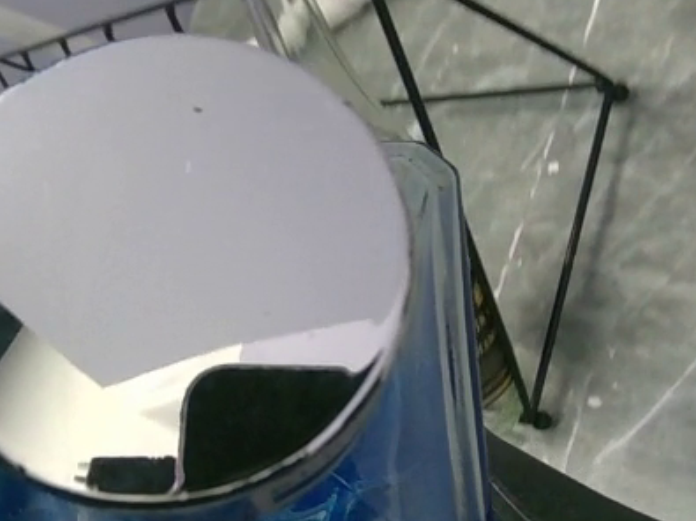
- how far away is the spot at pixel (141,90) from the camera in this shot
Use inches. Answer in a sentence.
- The range from the camera to the spot at pixel (141,90) is 3.1 inches.
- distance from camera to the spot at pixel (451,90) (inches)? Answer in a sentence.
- The spot at pixel (451,90) lies at roughly 21.7 inches from the camera.
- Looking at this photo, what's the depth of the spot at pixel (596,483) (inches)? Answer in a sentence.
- The distance between the lens and the spot at pixel (596,483) is 16.9 inches.
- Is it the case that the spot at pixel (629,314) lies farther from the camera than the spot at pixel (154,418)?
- yes
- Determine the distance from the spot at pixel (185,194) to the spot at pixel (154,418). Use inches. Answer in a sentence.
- The actual distance between the spot at pixel (185,194) and the spot at pixel (154,418) is close to 0.9 inches.
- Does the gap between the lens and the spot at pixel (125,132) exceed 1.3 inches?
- yes
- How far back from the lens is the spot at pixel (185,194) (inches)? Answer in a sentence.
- Along the camera's viewing axis, the spot at pixel (185,194) is 2.9 inches out.
